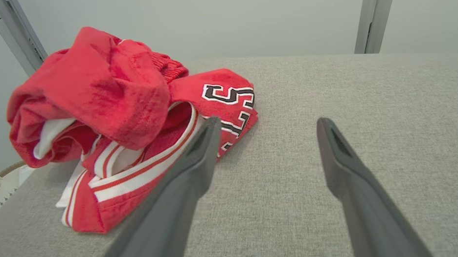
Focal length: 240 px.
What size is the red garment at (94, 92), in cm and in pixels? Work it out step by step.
True size ≈ 12.6 cm
Edge pixels: (62, 160), (121, 39)
Size in pixels = √((121 − 62)² + (160 − 39)²) = 135 px
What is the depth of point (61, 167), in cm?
25.6
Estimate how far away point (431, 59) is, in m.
0.379
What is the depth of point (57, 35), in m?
0.701
